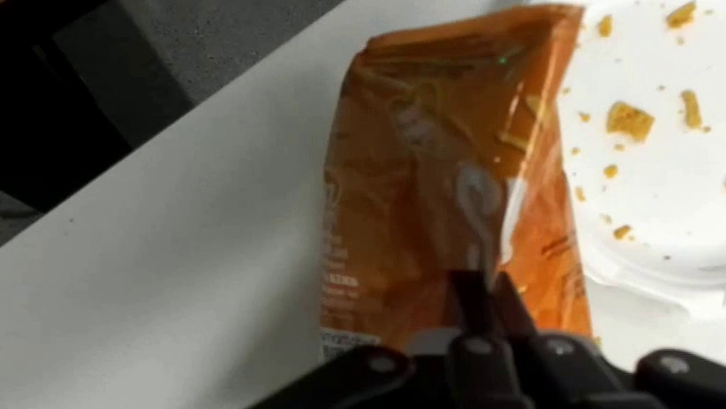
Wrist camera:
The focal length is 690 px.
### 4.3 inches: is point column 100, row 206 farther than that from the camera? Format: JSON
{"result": true}

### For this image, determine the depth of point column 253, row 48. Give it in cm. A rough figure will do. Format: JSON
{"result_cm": 122}

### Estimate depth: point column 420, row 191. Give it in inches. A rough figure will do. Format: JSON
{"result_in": 6}

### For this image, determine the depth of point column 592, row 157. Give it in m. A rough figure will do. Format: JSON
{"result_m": 0.26}

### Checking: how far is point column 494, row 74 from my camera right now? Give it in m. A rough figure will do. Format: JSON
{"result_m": 0.16}

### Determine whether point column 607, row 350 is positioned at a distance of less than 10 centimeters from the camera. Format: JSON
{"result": false}

